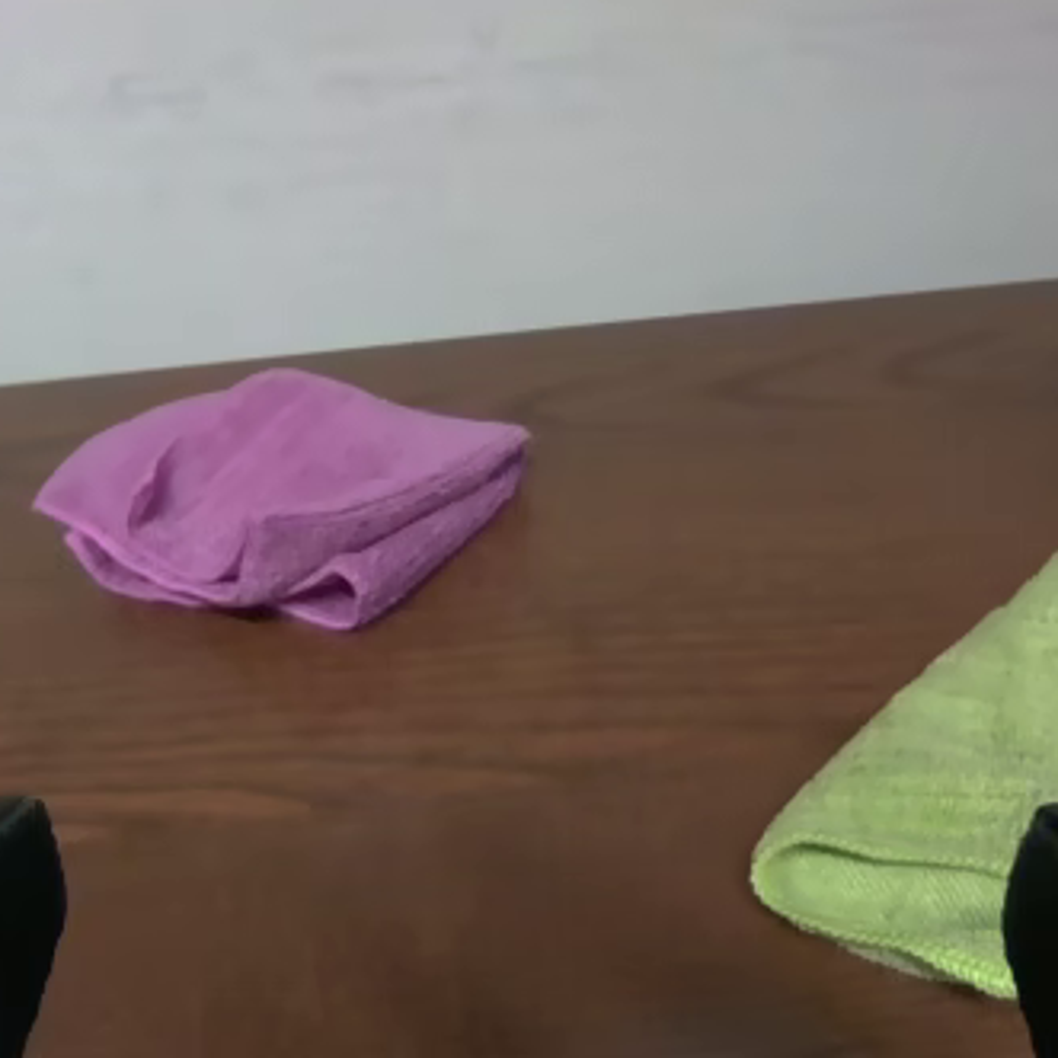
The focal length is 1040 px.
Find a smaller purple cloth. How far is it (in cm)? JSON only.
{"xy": [356, 513], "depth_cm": 40.0}
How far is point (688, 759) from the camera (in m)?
0.33
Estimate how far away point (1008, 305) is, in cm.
62.4
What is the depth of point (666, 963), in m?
0.27
